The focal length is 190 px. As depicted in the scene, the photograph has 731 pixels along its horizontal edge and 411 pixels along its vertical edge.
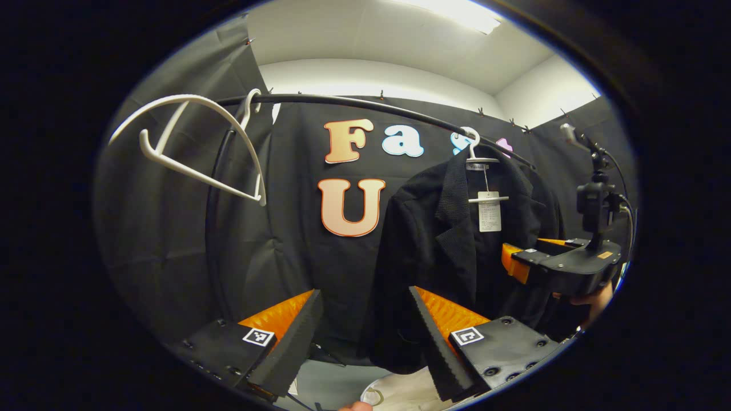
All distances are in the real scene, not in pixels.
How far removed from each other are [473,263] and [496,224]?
10.9 centimetres

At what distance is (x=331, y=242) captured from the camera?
895 mm

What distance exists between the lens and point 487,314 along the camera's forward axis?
270mm

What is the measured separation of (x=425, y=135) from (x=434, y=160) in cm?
19.4

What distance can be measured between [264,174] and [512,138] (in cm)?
165.7

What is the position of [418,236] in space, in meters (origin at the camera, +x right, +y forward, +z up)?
(0.097, 0.314, -0.058)

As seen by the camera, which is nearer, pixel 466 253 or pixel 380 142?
pixel 466 253

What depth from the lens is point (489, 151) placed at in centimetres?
30.9

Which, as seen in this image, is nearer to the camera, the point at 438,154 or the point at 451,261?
the point at 451,261

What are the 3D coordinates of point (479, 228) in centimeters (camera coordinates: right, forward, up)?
(23.5, 31.8, -4.8)

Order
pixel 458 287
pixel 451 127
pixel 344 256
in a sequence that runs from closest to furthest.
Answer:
pixel 458 287 < pixel 451 127 < pixel 344 256

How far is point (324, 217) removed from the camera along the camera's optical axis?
35.33 inches

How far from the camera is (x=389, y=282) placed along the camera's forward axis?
339 mm

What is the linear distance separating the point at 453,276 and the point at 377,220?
0.616 m

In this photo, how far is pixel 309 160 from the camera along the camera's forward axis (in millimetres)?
947

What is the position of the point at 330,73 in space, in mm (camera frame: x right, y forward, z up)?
(-311, 1222, 1389)

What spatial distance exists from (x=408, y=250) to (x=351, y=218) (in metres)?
0.595

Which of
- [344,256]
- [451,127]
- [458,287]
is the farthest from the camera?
[344,256]

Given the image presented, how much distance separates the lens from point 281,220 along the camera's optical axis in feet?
2.901

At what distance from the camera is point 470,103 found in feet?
4.885

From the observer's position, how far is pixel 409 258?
31.6cm

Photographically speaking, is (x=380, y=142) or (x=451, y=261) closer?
(x=451, y=261)

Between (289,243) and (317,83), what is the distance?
4.639ft
